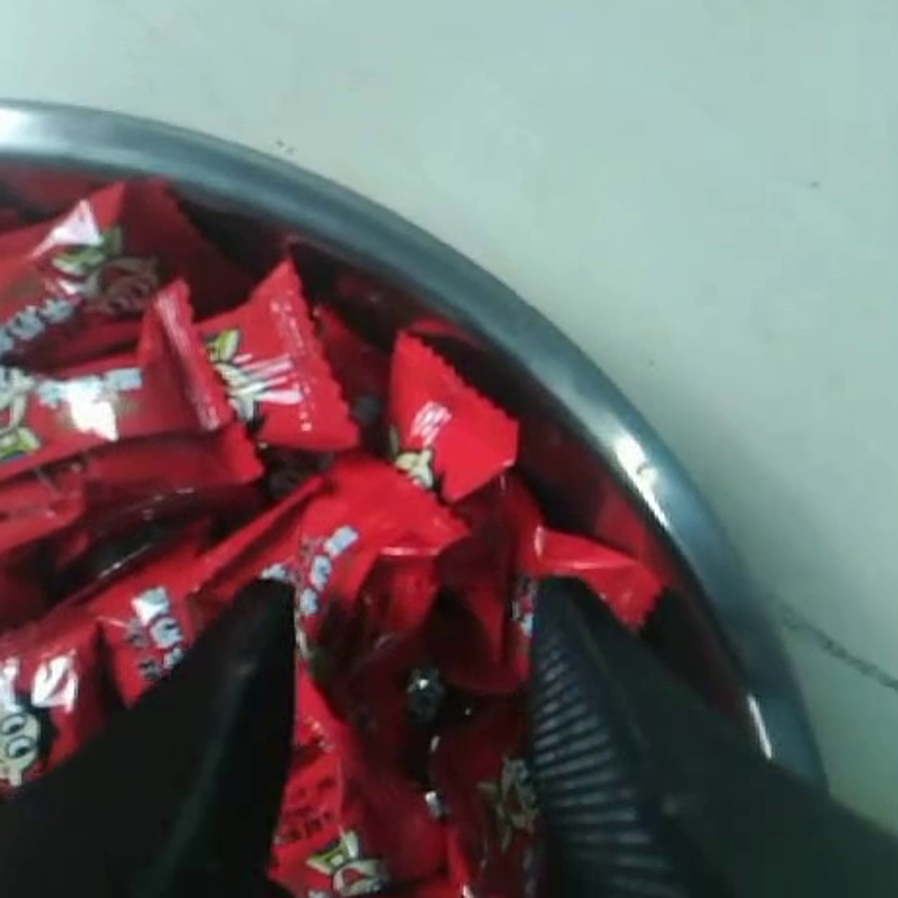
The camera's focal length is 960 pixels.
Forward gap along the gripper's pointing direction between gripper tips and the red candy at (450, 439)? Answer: 1.7 cm.
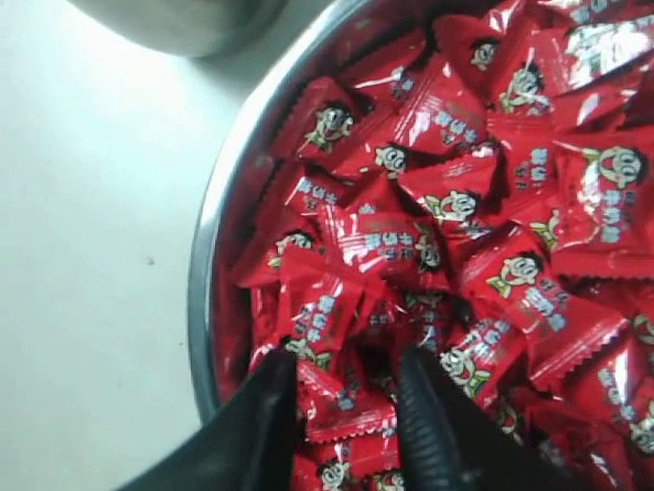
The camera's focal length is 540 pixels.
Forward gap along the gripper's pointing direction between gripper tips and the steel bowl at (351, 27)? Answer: 7.3 cm.
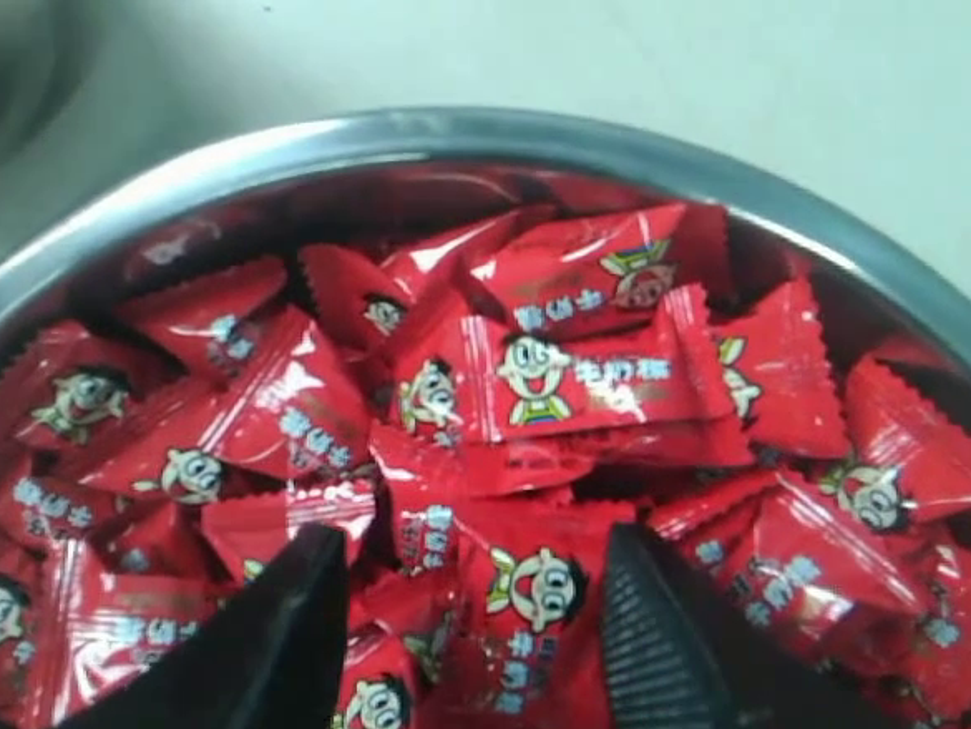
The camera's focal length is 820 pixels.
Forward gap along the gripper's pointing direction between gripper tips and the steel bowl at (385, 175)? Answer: 2.9 cm.
